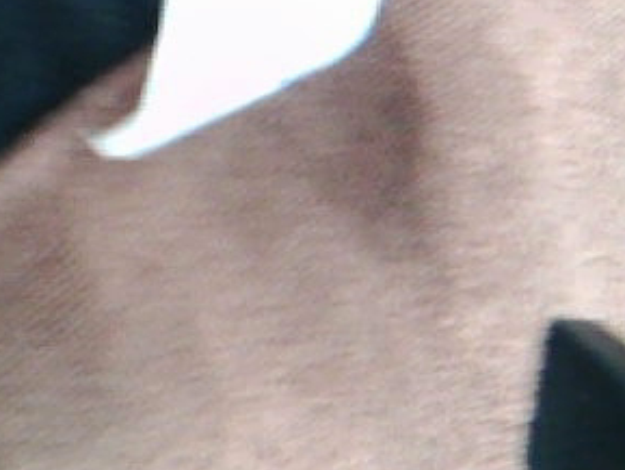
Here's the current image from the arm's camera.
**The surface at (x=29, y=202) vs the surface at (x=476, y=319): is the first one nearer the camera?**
yes

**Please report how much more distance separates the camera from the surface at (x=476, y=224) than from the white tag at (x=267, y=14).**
around 3.8 cm

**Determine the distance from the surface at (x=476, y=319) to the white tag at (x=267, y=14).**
around 6.4 cm

